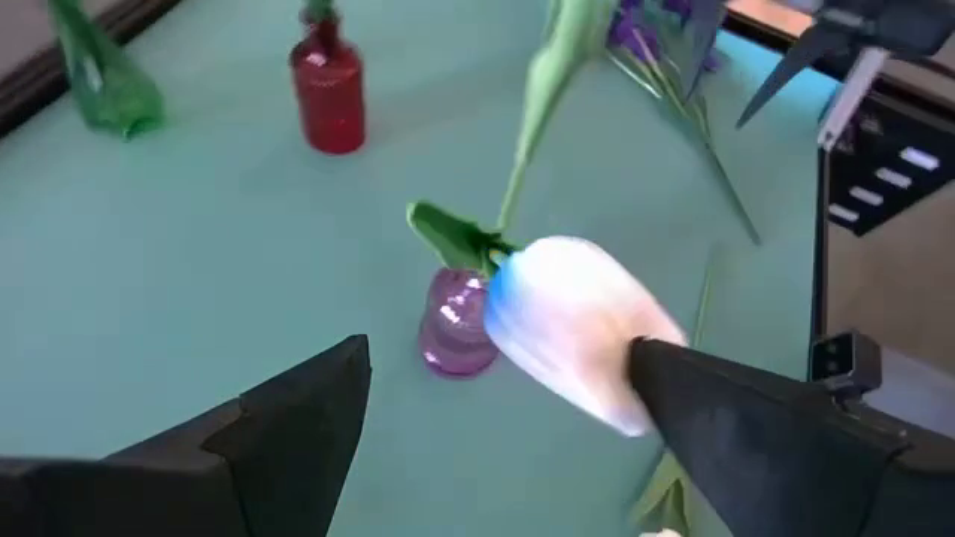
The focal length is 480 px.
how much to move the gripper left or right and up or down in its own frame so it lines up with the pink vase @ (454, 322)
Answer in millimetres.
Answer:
28 mm left; 79 mm down
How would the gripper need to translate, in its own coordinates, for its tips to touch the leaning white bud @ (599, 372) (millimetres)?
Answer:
19 mm right; 8 mm down; 7 mm forward
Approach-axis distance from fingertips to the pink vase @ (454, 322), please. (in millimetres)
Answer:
182 mm
